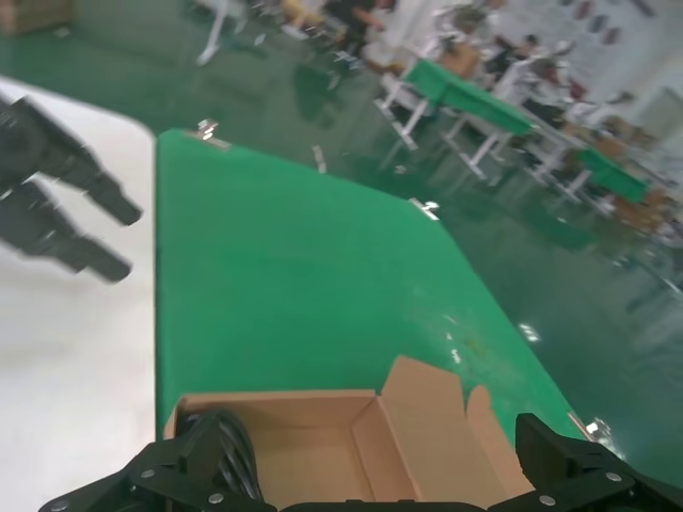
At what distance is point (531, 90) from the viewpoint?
475.6 cm

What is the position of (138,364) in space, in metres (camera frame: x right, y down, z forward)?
(-0.178, 0.092, 0.360)

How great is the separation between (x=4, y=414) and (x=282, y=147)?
2415 millimetres

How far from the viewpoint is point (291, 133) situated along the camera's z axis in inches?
109.95

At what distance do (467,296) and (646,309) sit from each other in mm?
3480

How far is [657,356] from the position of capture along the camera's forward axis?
286.2 centimetres

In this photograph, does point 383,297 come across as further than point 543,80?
No

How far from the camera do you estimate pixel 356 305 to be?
0.577 meters

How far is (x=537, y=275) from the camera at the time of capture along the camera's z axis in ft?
9.643

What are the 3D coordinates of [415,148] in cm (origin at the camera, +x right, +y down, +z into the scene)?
(65.5, -99.9, 380.8)

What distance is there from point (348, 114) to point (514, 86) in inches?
91.38

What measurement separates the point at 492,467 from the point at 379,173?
267.8 cm

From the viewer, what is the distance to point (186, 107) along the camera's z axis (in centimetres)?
240.3

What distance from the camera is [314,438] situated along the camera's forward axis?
38.5 cm

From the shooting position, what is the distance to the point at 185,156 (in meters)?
0.634

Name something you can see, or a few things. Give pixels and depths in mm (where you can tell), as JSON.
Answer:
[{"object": "box", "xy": [321, 448], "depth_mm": 381}, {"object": "cable", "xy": [228, 448]}]

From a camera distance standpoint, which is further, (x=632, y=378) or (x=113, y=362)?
(x=632, y=378)

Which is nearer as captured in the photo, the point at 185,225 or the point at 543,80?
the point at 185,225
